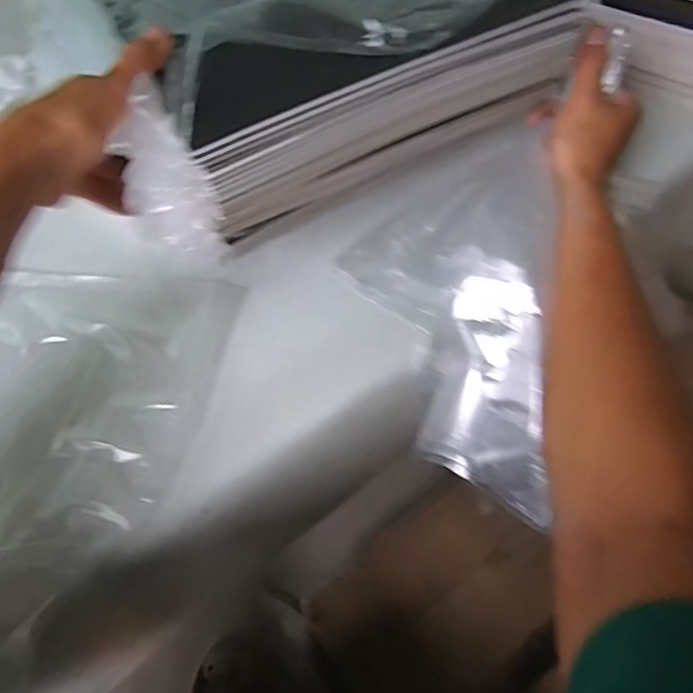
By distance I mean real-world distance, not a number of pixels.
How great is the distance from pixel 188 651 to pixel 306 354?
0.83 m

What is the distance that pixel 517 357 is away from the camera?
310 millimetres

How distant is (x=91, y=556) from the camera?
0.835ft

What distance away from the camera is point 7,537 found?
0.26 metres

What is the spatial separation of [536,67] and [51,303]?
0.37m

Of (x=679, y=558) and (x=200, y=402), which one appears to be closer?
(x=679, y=558)

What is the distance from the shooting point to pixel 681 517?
0.754 ft

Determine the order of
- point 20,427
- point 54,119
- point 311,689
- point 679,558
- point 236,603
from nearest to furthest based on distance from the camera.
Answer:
1. point 679,558
2. point 54,119
3. point 20,427
4. point 311,689
5. point 236,603

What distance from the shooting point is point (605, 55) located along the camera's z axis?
0.33 meters

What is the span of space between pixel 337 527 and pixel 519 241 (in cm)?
90.3

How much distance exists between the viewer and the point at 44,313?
1.187 feet

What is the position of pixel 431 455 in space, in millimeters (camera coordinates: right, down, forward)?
(58, 73, 349)

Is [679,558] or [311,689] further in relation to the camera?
[311,689]

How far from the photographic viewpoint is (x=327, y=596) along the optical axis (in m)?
0.82

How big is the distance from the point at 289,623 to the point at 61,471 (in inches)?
29.49

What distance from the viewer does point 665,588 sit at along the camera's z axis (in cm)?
21.5

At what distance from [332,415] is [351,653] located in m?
0.66

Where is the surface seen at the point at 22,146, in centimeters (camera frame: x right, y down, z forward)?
(-15.5, -9.6, 23.5)

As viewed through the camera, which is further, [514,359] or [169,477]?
[514,359]

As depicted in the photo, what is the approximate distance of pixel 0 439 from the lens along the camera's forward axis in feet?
1.01

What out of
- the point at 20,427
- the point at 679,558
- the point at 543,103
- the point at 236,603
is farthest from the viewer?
the point at 236,603

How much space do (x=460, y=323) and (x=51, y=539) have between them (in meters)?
0.26

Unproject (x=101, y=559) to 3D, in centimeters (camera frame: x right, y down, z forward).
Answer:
(-12.2, 10.5, 25.8)
